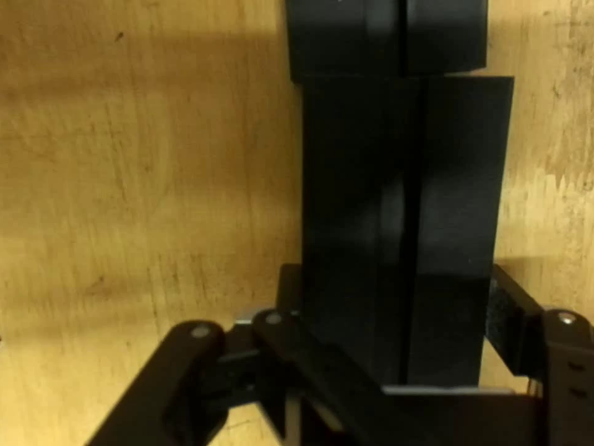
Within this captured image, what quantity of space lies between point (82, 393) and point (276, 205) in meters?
0.116

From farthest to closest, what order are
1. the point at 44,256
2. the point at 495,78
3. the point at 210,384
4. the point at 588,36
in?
the point at 44,256, the point at 588,36, the point at 495,78, the point at 210,384

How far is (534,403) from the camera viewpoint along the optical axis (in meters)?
0.091

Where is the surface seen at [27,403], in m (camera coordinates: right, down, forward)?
(-0.114, 0.077, 0.195)

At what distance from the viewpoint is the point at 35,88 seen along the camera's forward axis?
16.6cm

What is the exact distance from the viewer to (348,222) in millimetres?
141

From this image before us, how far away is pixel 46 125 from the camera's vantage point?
0.555 feet

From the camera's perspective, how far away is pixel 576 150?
16.4cm

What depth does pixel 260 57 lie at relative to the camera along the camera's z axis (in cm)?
16.1

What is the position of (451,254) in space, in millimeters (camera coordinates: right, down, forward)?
(49, 10, 143)

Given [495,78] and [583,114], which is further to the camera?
[583,114]

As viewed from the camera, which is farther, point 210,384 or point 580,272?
point 580,272

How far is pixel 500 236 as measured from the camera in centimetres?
17.2

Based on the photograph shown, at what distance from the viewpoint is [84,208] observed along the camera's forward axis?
6.92 inches

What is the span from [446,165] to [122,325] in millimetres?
139

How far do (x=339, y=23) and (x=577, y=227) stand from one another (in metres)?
0.117

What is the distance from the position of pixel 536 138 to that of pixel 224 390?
0.451 ft

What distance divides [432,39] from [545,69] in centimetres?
4.8

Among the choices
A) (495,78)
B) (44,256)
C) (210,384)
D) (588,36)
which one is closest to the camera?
(210,384)

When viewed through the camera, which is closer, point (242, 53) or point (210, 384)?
point (210, 384)

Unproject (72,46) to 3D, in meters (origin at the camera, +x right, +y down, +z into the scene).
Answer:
(-0.079, -0.062, 0.163)

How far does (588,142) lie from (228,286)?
145mm

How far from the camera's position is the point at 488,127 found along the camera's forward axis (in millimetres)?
133
